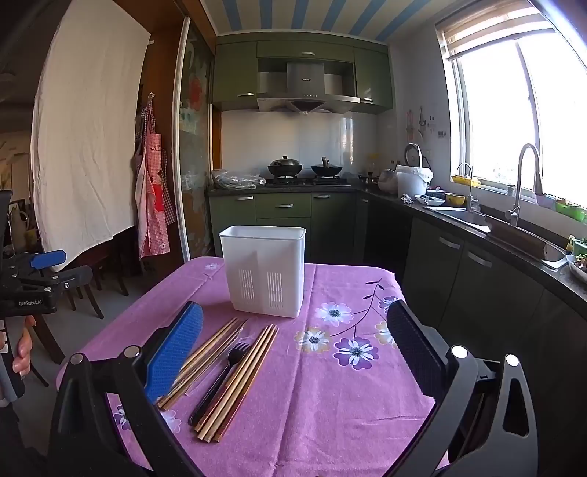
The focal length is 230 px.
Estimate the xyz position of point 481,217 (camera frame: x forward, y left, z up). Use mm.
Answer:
(939, -1071, 141)

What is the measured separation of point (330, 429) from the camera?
0.193 m

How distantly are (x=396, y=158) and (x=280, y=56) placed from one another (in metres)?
1.498

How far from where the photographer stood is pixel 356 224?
76.89 inches

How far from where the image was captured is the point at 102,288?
66.24 inches

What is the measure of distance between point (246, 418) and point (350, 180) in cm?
233.2

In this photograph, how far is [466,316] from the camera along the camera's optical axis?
2.120ft

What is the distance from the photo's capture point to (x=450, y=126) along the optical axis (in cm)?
121.1

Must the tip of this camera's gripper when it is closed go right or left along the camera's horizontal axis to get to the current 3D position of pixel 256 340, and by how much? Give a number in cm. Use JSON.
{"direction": "left", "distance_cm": 5.9}

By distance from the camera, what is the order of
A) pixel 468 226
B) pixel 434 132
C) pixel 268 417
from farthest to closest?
pixel 434 132
pixel 468 226
pixel 268 417

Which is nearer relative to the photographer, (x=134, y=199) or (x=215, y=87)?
(x=134, y=199)

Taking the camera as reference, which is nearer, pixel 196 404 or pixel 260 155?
pixel 196 404

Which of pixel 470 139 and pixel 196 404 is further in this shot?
pixel 470 139

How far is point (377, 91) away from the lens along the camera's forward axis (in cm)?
174.9

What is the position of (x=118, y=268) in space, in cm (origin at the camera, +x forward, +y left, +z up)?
(168.3, 165.0, -25.5)

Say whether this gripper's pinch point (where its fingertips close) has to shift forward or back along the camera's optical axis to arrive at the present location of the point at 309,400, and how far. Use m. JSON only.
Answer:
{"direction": "forward", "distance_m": 0.108}

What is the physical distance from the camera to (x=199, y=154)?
1.643m

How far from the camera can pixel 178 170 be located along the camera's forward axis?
120.7 cm

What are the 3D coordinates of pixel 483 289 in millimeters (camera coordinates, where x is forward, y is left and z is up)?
(568, -673, -166)

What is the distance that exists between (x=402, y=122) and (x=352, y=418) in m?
2.329

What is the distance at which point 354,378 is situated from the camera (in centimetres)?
26.8

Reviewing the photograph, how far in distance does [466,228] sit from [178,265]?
1.637 m

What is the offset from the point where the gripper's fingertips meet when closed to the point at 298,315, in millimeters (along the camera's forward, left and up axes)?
(284, -12, -102)

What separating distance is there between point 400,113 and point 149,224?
2.329 m

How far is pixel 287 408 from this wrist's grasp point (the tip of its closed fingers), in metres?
0.198

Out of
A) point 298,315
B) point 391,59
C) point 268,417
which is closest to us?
point 268,417

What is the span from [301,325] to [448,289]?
758 mm
